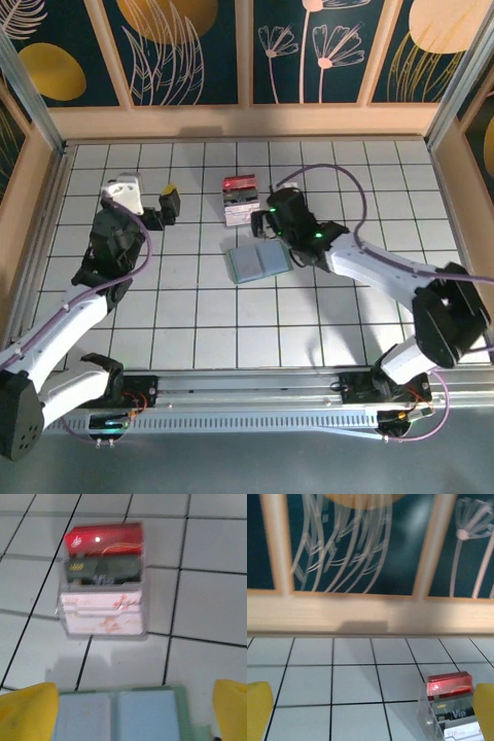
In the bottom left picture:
If you want to line up with the holder at (143, 711), is it a left or a right move?
[a] left
[b] right
[b] right

Tool tip moves 0.04 metres along its heading. Still short of the holder at (143, 711) afterwards?
[a] No
[b] Yes
[b] Yes

What vertical correction in the tool frame aligns the tool tip with the holder at (143, 711)?
[a] down: 0.12 metres
[b] up: 0.12 metres
[a] down: 0.12 metres

